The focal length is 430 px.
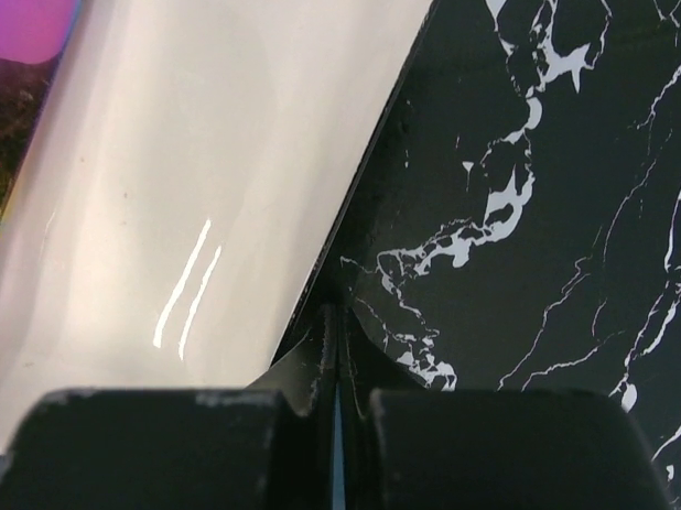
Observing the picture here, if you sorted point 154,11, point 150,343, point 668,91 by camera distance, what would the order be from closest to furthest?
1. point 154,11
2. point 150,343
3. point 668,91

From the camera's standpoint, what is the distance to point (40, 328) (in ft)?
0.402

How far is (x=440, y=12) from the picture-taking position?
0.426ft

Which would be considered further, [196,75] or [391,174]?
[391,174]

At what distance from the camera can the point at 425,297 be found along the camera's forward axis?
0.160 m

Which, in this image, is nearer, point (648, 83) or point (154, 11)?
point (154, 11)

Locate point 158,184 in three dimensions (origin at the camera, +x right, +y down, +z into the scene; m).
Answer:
(-0.051, -0.020, 0.120)

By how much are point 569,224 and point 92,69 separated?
0.537 feet

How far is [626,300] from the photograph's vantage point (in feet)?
0.597

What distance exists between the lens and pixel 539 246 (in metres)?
0.164

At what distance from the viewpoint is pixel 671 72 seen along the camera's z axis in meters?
0.153

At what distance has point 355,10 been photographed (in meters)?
0.122

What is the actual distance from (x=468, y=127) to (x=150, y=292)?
114 mm

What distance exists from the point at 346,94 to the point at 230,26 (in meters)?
0.036

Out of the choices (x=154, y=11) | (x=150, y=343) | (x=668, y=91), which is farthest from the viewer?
(x=668, y=91)

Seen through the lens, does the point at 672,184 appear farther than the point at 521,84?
Yes

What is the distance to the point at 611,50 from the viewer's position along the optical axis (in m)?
0.146

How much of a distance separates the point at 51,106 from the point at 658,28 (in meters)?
0.190

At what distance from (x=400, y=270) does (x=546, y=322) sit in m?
0.070

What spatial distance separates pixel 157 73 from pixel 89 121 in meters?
0.021

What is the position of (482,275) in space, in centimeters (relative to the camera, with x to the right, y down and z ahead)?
(5.3, 0.8, 16.2)

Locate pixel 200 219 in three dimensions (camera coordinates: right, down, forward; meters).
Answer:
(-0.041, -0.010, 0.126)

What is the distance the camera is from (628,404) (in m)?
0.203
